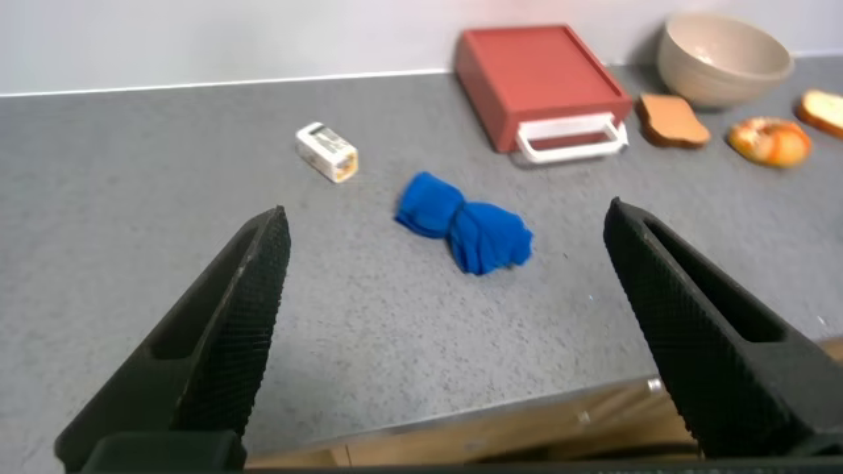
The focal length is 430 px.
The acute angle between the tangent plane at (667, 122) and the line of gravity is 90 degrees.
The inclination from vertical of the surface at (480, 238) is 45 degrees.
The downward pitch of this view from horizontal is 54 degrees.
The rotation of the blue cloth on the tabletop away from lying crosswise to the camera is 37 degrees.
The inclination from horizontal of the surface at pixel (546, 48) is 0 degrees.
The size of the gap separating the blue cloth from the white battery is 8.7cm.
